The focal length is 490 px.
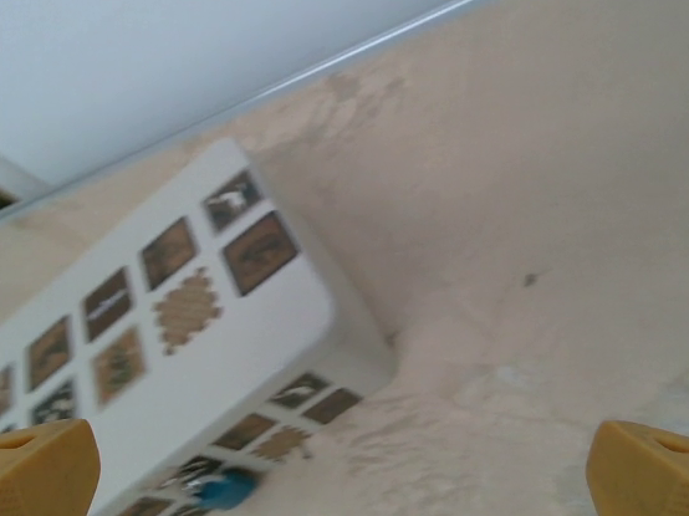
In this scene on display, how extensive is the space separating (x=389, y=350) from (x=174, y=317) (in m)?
0.124

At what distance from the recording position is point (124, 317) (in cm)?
28.5

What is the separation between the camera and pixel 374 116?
39.7cm

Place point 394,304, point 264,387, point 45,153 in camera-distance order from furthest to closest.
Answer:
point 45,153, point 394,304, point 264,387

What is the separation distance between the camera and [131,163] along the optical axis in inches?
21.49

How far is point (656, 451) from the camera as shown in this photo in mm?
77

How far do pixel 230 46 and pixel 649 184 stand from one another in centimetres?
43.1

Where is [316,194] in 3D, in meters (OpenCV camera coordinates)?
(-0.022, -0.049, 0.385)

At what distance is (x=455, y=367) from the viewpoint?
270 millimetres

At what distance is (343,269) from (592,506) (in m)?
0.195

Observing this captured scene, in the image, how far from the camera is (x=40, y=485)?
78 millimetres

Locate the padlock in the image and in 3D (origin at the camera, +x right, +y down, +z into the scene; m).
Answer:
(226, 485), at (-0.064, 0.125, 0.264)

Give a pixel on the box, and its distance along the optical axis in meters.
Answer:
(180, 332), 0.257 meters

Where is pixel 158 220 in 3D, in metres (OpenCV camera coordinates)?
(-0.120, -0.024, 0.314)

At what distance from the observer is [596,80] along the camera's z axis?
0.317 metres

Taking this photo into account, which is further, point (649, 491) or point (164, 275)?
point (164, 275)

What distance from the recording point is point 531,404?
0.799 feet

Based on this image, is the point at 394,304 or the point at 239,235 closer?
the point at 239,235

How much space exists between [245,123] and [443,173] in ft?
0.749
